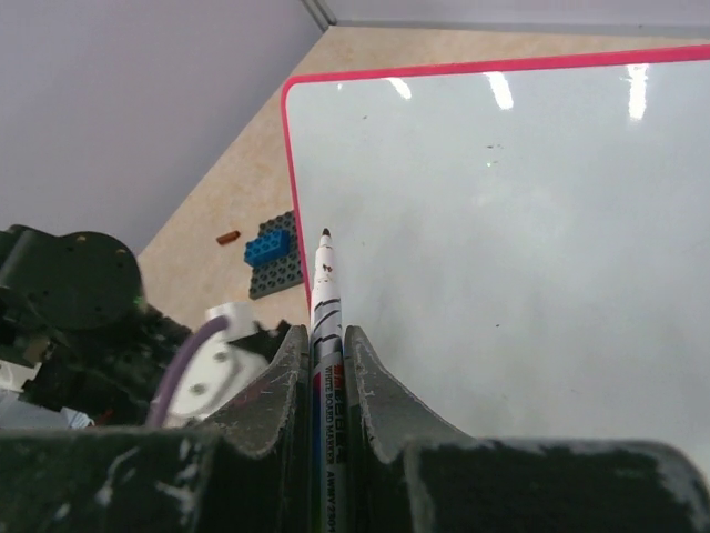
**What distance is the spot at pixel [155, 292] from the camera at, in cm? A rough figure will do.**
80 cm

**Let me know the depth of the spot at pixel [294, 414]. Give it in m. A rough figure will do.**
0.08 m

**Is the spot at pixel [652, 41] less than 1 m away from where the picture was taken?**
yes

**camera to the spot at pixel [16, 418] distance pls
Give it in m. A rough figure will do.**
0.82 m

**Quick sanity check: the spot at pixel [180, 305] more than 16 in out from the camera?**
yes

